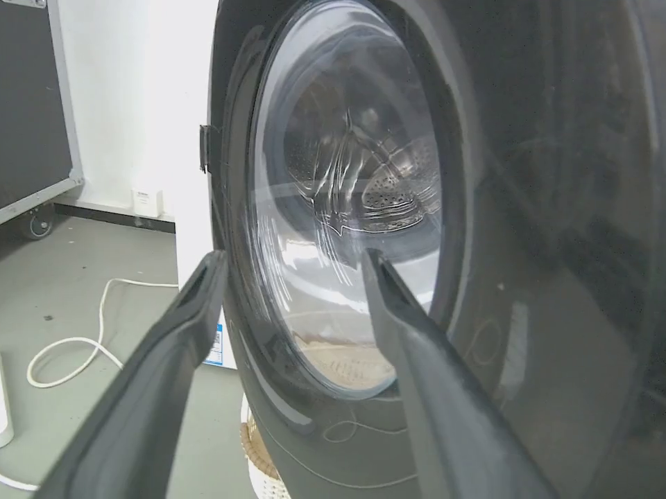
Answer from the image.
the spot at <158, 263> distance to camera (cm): 99.0
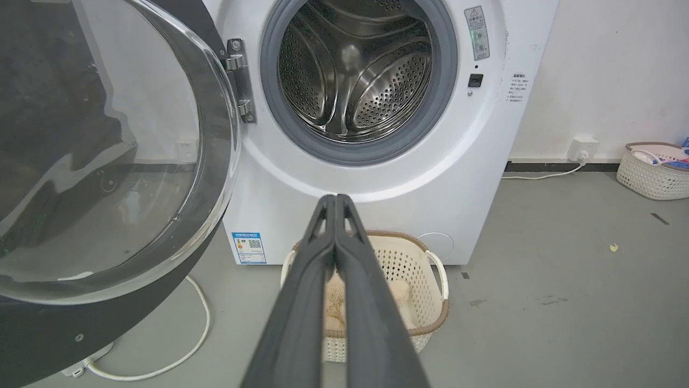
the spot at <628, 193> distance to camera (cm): 98.6
